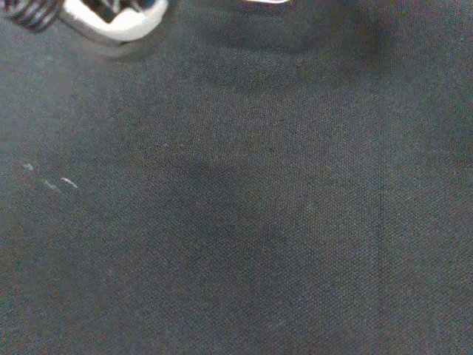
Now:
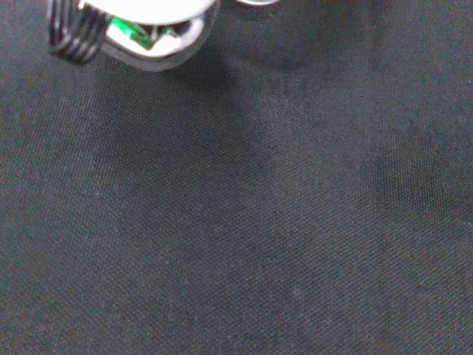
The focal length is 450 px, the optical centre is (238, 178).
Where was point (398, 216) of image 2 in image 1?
[393, 151]
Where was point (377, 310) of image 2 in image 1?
[373, 219]
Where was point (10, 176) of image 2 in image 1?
[106, 137]
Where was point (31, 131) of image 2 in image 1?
[117, 106]
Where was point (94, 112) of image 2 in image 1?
[159, 90]
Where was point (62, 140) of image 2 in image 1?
[138, 111]
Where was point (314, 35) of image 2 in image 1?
[326, 14]
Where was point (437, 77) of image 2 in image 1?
[433, 38]
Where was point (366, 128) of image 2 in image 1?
[368, 84]
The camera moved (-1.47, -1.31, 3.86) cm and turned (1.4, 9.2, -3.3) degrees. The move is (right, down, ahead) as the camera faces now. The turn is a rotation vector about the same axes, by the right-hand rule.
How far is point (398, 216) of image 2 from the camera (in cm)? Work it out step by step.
Same point in image 1: (393, 151)
Lens distortion: small
With the camera's turn undone = (393, 151) rotated by (-1.4, -9.2, 3.3) degrees = (317, 169)
Parallax in x = 317 - 398 = -81 px
Pixels from centre = 317 - 238 = 79 px
Depth = (focal length * move right - pixels from centre * move ahead) / parallax = (450 * (-1.47) - 79 * 3.86) / (-81) = (-661.5 - 304.94) / (-81) = -966.44 / (-81) = 11.9 cm
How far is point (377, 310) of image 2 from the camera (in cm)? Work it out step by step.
Same point in image 1: (373, 219)
Lens distortion: small
With the camera's turn undone = (373, 219) rotated by (-1.4, -9.2, 3.3) degrees = (295, 234)
Parallax in x = 295 - 377 = -82 px
Pixels from centre = 295 - 238 = 57 px
Depth = (focal length * move right - pixels from centre * move ahead) / parallax = (450 * (-1.47) - 57 * 3.86) / (-82) = (-661.5 - 220.02) / (-82) = -881.52 / (-82) = 10.8 cm
